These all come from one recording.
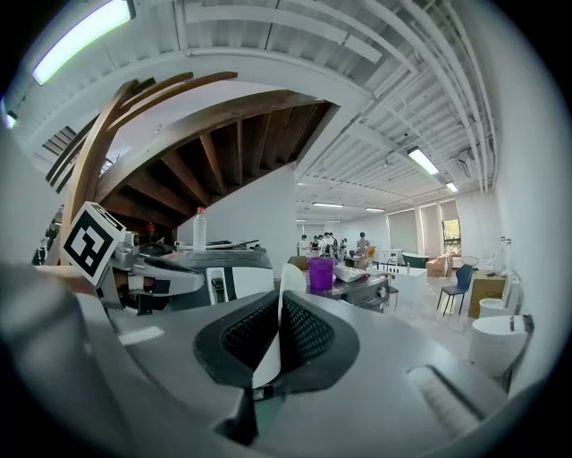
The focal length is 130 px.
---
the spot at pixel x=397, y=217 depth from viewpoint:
13.9 ft
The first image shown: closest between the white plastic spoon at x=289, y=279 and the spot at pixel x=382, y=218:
The white plastic spoon at x=289, y=279
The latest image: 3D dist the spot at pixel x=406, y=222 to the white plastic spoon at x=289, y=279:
19.0 ft
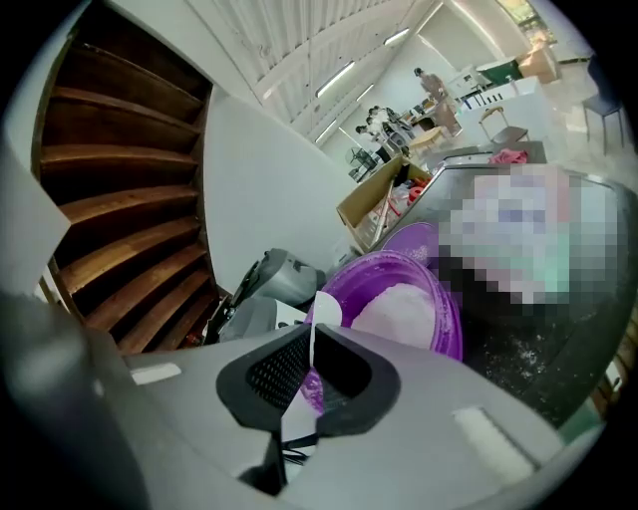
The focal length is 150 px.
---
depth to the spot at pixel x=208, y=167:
3.5 ft
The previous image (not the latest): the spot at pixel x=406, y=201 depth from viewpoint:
12.5 ft
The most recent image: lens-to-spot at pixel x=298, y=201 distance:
4.2 ft
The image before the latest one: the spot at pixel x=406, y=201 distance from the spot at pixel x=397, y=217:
2.3 ft
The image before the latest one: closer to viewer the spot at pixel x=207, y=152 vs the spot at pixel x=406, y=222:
The spot at pixel x=207, y=152
